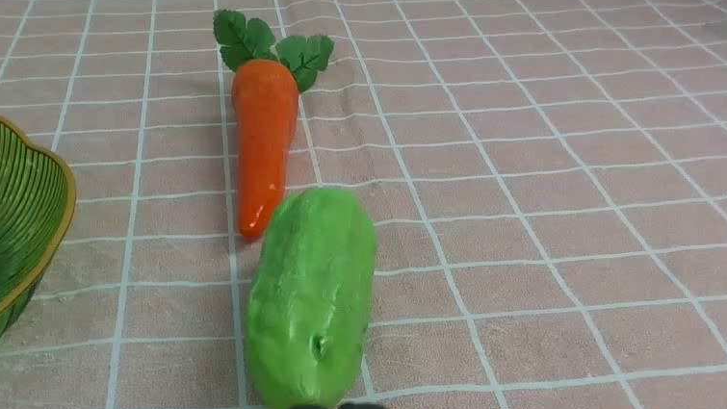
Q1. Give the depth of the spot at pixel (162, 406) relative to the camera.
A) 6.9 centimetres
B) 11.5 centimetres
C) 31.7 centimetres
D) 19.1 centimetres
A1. C

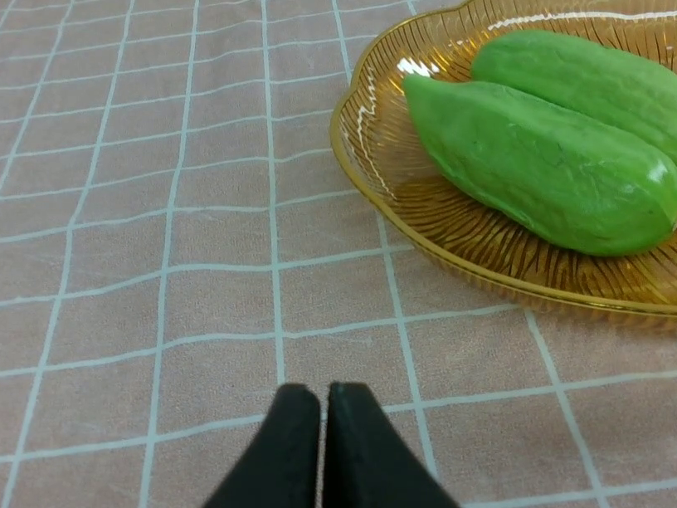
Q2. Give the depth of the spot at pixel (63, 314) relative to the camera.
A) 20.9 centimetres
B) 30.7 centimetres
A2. B

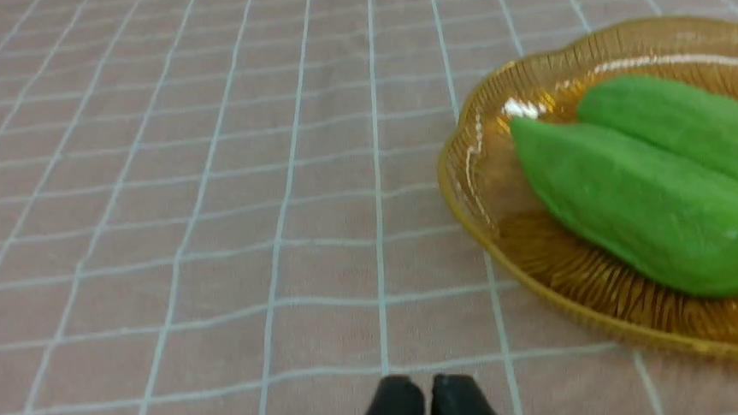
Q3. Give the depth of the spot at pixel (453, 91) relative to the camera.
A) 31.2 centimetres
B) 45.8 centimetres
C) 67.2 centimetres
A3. B

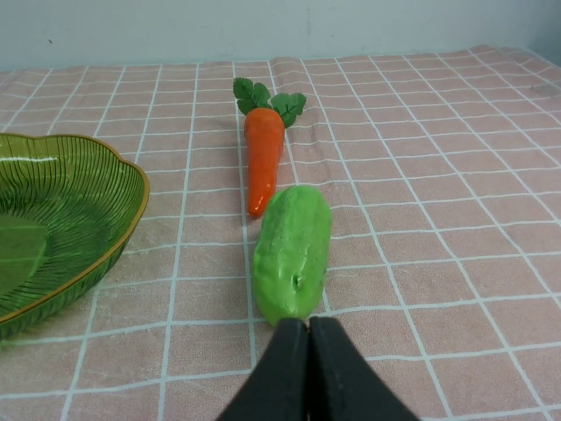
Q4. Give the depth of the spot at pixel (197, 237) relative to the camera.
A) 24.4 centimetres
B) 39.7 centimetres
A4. B

